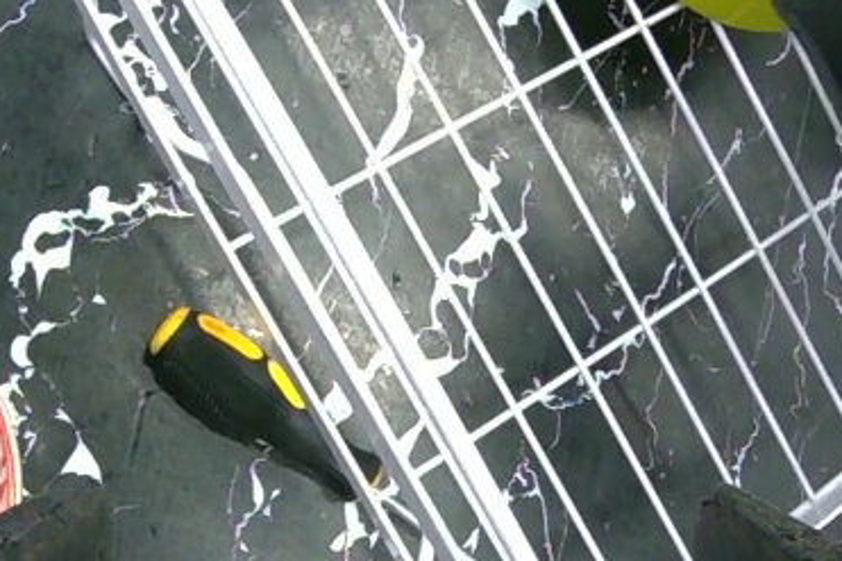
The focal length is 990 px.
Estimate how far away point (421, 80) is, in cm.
34.5
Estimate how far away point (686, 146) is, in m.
0.377
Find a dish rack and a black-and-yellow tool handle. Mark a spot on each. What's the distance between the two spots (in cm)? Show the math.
Dish rack: at (584, 350), depth ≈ 36.1 cm
Black-and-yellow tool handle: at (230, 384), depth ≈ 29.9 cm
Gap across the image ≈ 11.9 cm
Depth gap = 36.1 - 29.9 = 6.2 cm
Distance = √(gap across the image² + depth gap²) = √(11.9² + 6.2²) = 13.4 cm
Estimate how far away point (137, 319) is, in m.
0.315
